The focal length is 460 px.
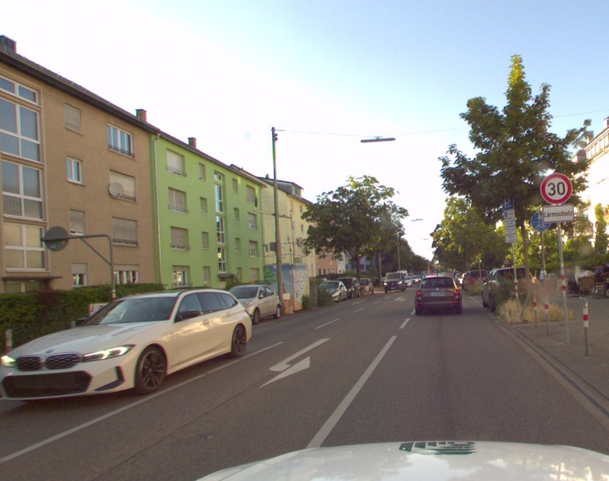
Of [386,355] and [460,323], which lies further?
[460,323]

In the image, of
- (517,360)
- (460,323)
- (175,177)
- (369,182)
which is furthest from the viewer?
(369,182)

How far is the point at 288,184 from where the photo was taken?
217 ft

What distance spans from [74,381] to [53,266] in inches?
837

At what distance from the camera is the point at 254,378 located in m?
7.30

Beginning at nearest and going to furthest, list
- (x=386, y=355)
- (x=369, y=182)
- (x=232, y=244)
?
(x=386, y=355), (x=369, y=182), (x=232, y=244)

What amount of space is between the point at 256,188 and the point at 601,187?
111ft

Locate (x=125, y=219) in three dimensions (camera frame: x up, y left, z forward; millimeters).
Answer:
(1139, 10172, 32124)

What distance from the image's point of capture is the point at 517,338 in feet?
29.8

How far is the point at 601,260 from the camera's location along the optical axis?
18518 mm

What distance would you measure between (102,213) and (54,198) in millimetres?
3235

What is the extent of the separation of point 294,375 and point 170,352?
1924 millimetres

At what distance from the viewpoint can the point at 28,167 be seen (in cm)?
2621

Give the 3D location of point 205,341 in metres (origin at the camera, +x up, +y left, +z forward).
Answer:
(-1.77, 1.60, 8.81)

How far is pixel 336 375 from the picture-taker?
692 cm

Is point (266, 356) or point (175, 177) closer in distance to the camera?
point (266, 356)

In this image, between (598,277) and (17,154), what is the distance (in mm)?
27172

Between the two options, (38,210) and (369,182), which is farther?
(369,182)

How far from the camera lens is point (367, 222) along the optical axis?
132ft

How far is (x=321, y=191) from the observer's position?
44.5 meters

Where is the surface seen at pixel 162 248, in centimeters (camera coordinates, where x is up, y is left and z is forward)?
(-66, 889, 3494)

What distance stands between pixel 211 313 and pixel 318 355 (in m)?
2.06

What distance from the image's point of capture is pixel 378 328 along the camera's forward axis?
13.0m
